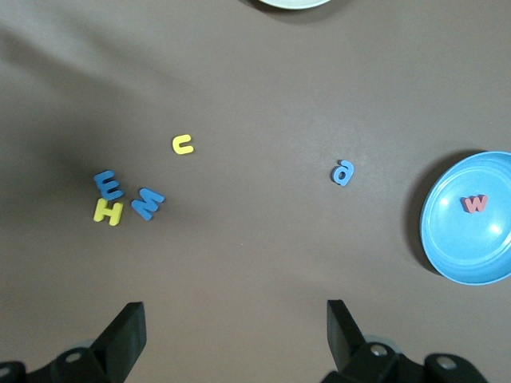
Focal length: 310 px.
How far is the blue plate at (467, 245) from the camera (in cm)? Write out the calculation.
Actual size ≈ 18.4 cm
Opposite edges: (465, 159), (465, 283)
Apparent size = 283 - 159 = 124 px
Depth = focal length × actual size / apparent size = 310 × 18.4 / 124 = 46.0 cm
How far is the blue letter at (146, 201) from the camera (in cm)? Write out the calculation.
Actual size ≈ 3.6 cm
Opposite edges: (139, 214), (154, 191)
Apparent size = √((154 - 139)² + (214 - 191)²) = 27 px
Depth = focal length × actual size / apparent size = 310 × 3.6 / 27 = 41.3 cm
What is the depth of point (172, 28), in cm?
38.3
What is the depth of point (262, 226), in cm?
43.5
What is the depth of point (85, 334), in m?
0.437
